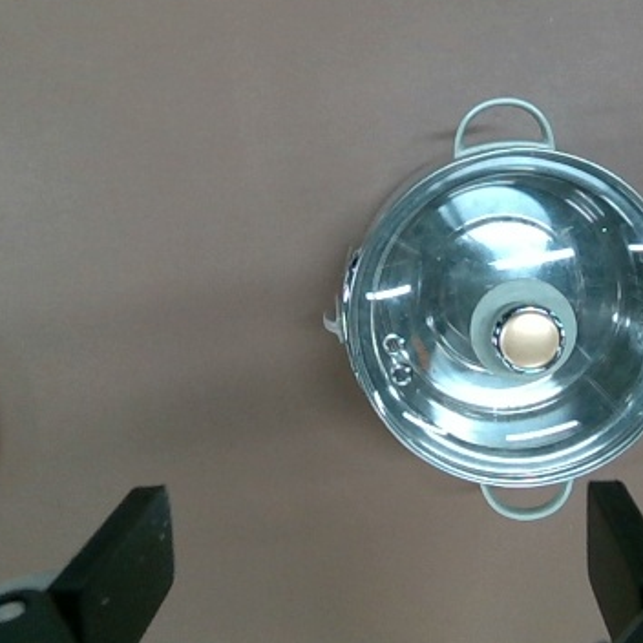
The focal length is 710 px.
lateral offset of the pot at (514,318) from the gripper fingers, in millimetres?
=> 69 mm to the right
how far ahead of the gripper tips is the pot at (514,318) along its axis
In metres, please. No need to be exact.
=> 0.28 m
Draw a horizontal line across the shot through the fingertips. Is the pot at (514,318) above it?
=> yes
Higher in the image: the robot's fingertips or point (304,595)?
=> the robot's fingertips
